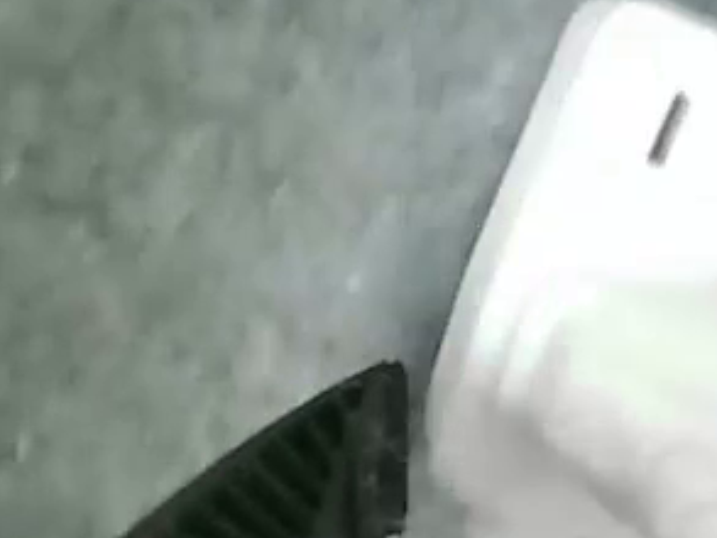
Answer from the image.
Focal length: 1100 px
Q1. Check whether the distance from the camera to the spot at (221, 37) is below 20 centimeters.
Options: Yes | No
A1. Yes

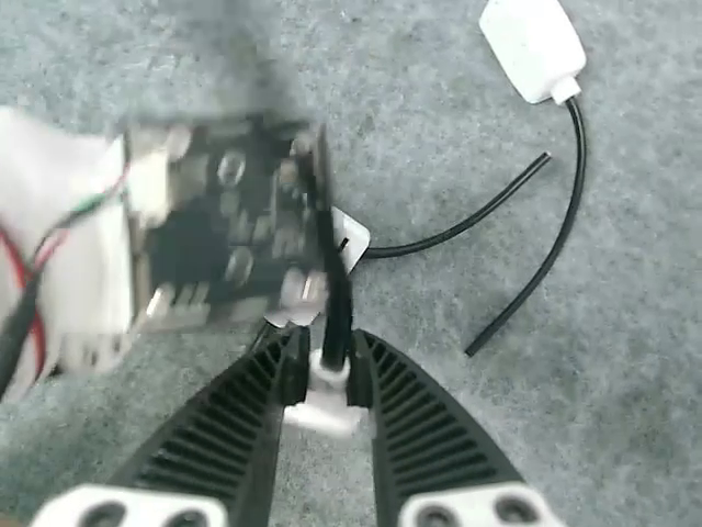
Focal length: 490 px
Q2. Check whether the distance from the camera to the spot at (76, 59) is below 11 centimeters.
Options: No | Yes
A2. No

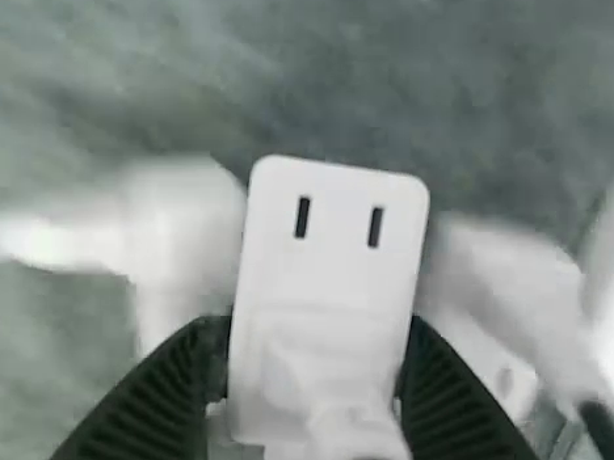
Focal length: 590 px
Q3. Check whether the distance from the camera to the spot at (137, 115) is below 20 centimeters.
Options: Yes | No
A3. Yes

